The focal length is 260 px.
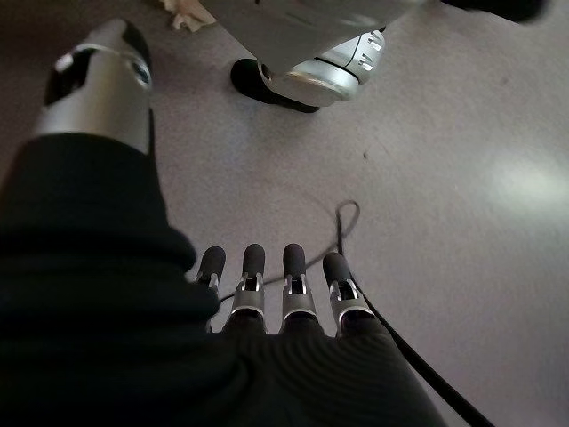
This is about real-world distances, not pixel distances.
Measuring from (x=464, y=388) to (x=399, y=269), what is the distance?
35.0 cm

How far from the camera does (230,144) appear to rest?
0.525m

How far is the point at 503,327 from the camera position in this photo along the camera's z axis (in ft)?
1.895

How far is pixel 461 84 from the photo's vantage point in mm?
477

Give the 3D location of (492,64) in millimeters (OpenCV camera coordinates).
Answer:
(417, -274, 469)

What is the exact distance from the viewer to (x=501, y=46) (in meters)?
0.462

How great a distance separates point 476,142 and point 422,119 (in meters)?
0.113

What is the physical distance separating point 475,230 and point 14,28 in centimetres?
95.2

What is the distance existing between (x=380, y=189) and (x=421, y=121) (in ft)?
0.465

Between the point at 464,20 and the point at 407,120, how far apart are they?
18.8 centimetres

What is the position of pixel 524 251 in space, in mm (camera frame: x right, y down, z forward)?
(538, 71, 536)

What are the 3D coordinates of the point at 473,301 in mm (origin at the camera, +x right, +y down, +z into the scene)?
(454, 182, 567)

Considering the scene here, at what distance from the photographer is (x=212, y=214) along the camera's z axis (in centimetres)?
56.0

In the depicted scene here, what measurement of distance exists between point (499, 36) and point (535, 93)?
4.93 inches

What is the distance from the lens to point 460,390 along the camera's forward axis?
0.618 m

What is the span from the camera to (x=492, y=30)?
457 mm

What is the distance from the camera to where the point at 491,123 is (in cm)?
48.8

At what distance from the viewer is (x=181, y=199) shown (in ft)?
1.803
